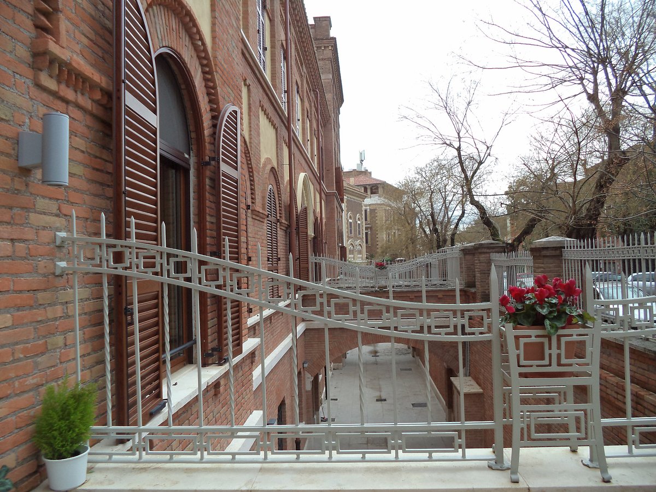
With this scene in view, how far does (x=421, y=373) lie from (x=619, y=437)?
63.2ft

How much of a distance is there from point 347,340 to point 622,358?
8777 millimetres

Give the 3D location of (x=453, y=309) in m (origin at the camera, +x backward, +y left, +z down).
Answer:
(-2.57, -0.76, 0.38)

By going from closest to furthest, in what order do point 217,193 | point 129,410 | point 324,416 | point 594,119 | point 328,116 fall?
point 129,410, point 217,193, point 594,119, point 324,416, point 328,116

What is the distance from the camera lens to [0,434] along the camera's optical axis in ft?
6.89

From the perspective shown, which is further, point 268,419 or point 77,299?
point 268,419

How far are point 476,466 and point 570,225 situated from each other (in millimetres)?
10078

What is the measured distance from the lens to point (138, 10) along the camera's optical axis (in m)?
3.29

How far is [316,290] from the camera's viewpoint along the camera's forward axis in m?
2.63

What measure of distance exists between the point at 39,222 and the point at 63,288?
0.42 m

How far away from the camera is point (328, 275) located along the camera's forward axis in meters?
19.5

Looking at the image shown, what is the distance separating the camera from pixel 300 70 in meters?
16.2

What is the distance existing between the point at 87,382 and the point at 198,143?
9.93 feet

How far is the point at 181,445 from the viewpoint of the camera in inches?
146

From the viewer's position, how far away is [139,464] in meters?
2.66

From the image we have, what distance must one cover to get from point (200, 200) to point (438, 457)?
356 cm

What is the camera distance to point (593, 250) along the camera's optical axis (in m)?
7.22

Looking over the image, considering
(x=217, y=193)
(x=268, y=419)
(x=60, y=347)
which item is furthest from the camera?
(x=268, y=419)

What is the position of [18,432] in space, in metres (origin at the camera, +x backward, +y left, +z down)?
(-2.21, 1.62, 0.97)

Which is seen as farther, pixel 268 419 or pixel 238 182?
pixel 268 419

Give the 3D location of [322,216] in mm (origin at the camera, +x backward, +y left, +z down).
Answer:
(-22141, 300, -1559)

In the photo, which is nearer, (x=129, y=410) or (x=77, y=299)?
(x=77, y=299)

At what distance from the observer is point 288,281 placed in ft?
8.53
